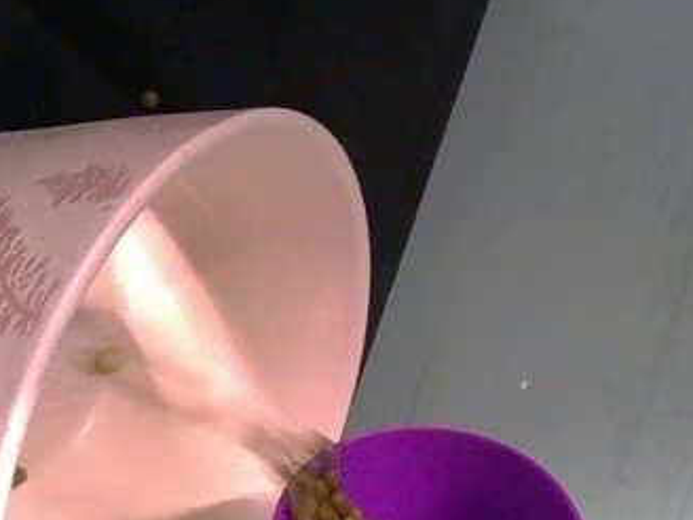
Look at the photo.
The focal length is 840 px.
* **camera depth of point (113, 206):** 12.9 cm
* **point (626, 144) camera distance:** 75.1 cm
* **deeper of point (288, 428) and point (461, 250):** point (461, 250)
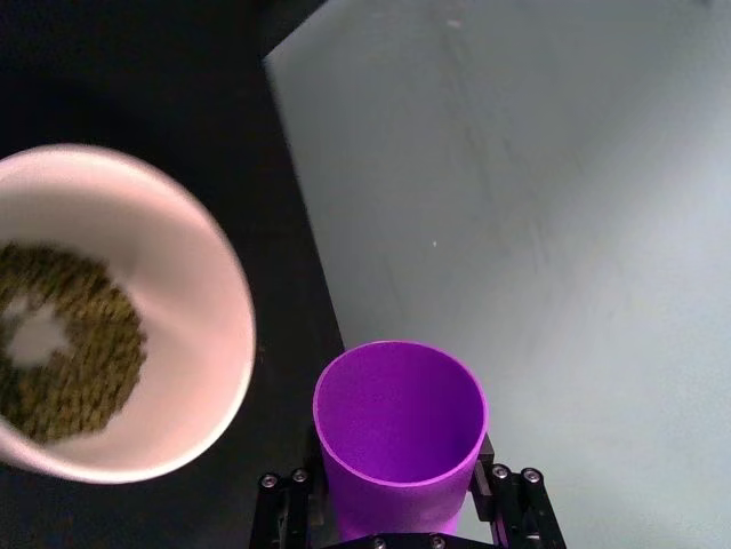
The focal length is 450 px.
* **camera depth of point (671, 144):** 58.2 cm
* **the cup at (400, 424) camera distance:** 16.4 cm
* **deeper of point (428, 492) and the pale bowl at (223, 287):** the pale bowl at (223, 287)
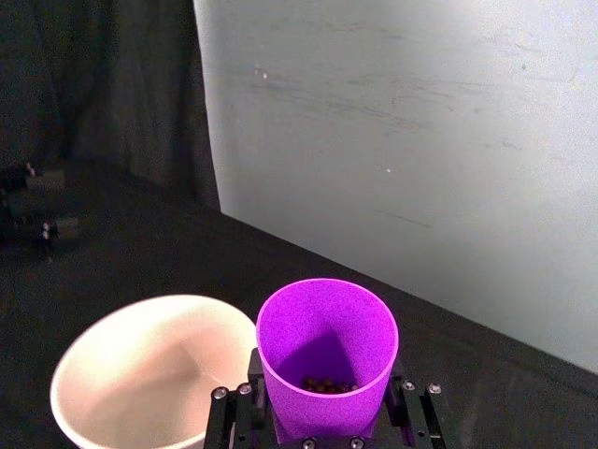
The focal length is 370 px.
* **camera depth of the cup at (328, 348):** 16.5 cm
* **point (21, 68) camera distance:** 70.2 cm
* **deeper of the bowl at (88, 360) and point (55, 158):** point (55, 158)
